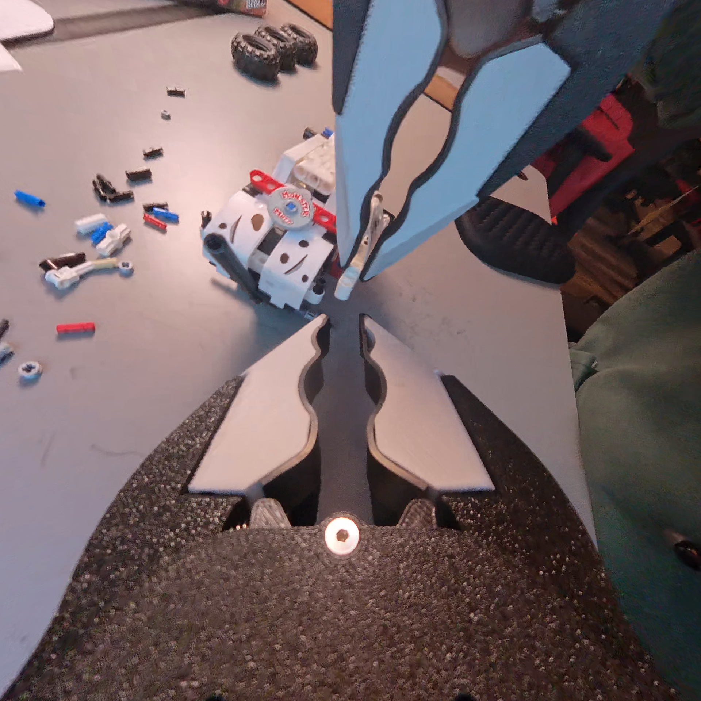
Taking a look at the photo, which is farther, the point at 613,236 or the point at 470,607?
the point at 613,236

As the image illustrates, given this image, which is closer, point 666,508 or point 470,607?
point 470,607

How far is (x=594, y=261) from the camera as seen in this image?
7.644ft

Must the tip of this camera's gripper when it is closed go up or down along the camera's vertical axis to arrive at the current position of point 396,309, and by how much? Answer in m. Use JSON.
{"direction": "up", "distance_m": 0.022}

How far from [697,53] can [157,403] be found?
423mm

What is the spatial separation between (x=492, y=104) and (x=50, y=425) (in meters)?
0.227

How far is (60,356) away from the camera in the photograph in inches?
6.05

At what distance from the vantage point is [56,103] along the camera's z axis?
232mm

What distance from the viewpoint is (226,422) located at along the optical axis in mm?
79

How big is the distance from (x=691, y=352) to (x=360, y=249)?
0.261 metres

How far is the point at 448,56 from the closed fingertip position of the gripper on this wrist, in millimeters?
326

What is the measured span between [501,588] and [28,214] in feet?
0.948

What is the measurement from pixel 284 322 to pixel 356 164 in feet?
0.396

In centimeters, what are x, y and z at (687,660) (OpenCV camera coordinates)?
(18.8, 17.3, 16.4)

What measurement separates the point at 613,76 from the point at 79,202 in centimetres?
28.5

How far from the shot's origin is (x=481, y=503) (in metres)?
0.062

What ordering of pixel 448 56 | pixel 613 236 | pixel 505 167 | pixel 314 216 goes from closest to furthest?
1. pixel 505 167
2. pixel 314 216
3. pixel 448 56
4. pixel 613 236

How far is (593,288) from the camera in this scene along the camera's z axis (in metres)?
2.095

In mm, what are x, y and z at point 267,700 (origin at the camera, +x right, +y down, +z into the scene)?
(-10, 43, 36)

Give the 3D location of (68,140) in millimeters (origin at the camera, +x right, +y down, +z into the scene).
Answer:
(-210, -157, 219)

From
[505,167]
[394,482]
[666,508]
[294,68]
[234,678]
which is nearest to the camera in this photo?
[234,678]

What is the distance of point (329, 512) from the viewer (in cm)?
16.5

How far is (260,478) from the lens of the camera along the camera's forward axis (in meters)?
0.065

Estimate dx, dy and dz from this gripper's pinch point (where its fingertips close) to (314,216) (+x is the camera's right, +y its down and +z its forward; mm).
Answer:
(-19, -57, 5)

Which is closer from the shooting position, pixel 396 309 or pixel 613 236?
pixel 396 309

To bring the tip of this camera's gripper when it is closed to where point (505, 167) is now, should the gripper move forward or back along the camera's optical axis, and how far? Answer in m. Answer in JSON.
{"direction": "back", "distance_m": 0.045}

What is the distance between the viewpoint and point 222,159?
0.272 metres
